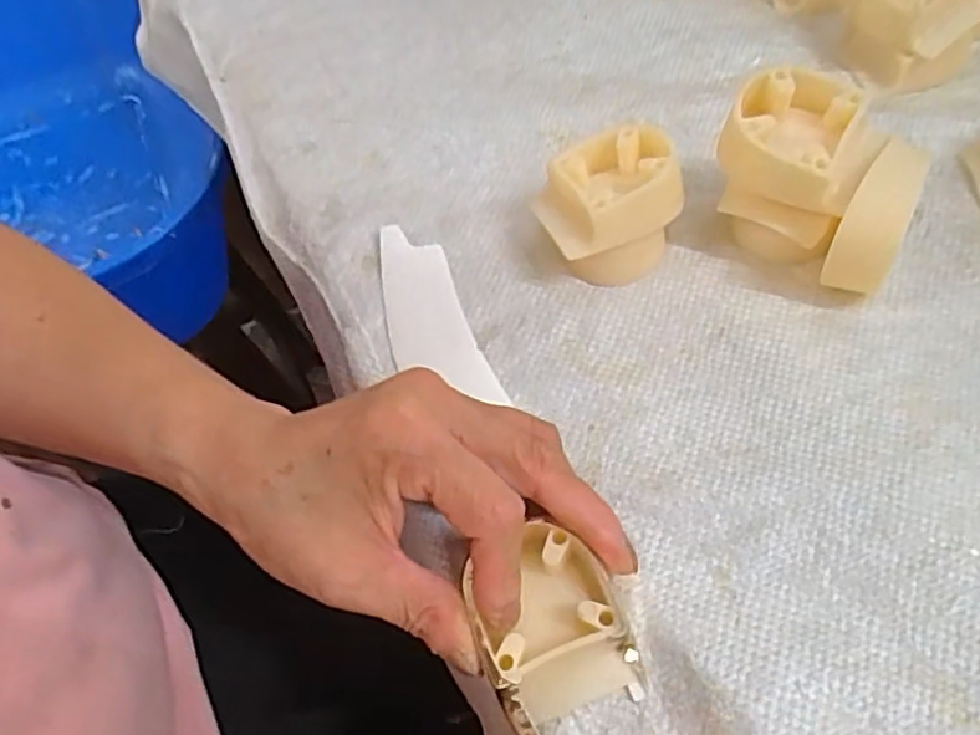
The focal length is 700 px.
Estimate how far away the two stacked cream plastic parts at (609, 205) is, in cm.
30.0
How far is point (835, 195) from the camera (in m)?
0.263
